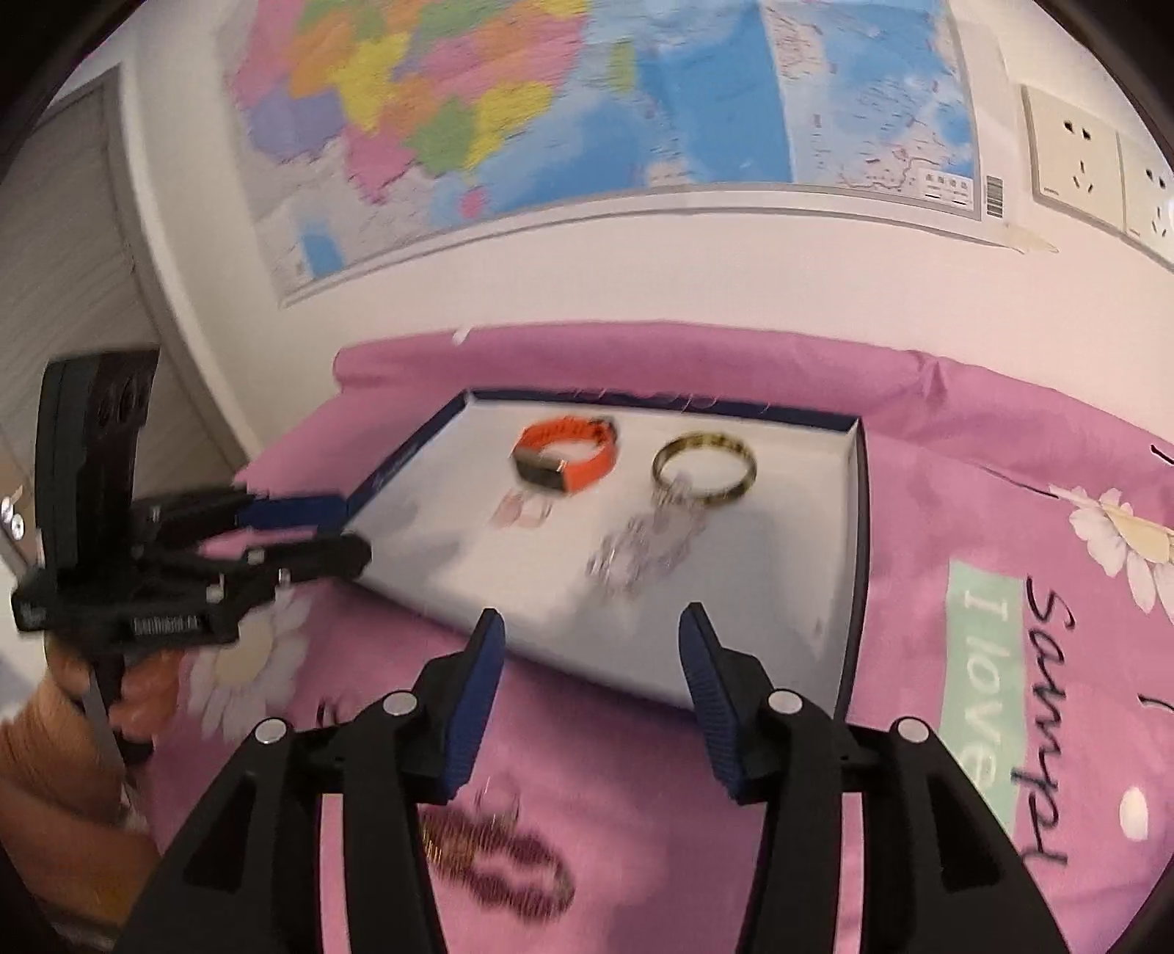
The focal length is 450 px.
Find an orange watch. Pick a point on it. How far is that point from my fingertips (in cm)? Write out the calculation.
Where the fingertips would meet: at (593, 632), depth ≈ 12.9 cm
Orange watch: at (540, 468), depth ≈ 26.8 cm
Ahead = object depth − fingertip depth = 26.8 − 12.9 = 13.9 cm
Right of the fingertips ≈ -3.1 cm
Down from the fingertips ≈ -6.0 cm
Straight-line distance = √(ahead² + right² + down²) = √(13.9² + (-3.1)² + (-6.0)²) = 15.5 cm
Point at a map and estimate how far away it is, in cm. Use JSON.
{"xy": [491, 127], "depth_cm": 27.4}
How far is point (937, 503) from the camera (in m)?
0.200
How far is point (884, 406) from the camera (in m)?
0.268
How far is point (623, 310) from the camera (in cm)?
35.6
